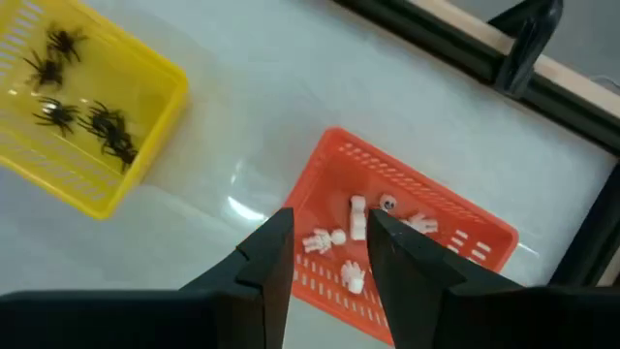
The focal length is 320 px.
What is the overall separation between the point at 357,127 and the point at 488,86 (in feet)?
0.375

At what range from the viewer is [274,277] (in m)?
0.065

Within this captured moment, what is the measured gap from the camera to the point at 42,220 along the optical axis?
0.260 meters

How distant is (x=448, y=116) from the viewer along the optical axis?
26.3 centimetres

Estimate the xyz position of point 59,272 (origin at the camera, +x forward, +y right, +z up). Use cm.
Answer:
(26.4, -21.0, -8.4)

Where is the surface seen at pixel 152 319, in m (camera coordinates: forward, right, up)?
(0.033, -0.017, -0.016)

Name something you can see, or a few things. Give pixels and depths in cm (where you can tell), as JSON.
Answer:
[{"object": "yellow basket", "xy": [87, 116], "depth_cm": 24.6}, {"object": "orange basket", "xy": [426, 234]}]

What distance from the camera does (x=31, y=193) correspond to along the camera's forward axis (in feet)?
0.846

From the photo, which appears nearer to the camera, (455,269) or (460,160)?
(455,269)

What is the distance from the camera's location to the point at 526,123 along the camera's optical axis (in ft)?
0.870

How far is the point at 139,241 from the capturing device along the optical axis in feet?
0.867

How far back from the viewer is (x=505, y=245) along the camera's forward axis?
217 mm

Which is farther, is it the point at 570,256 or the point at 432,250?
the point at 570,256

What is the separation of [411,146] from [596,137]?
0.512 feet

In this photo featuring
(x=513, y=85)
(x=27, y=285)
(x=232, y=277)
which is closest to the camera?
(x=232, y=277)

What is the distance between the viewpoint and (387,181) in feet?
0.851

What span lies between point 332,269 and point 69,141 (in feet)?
0.778

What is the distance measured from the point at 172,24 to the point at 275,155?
13.2cm
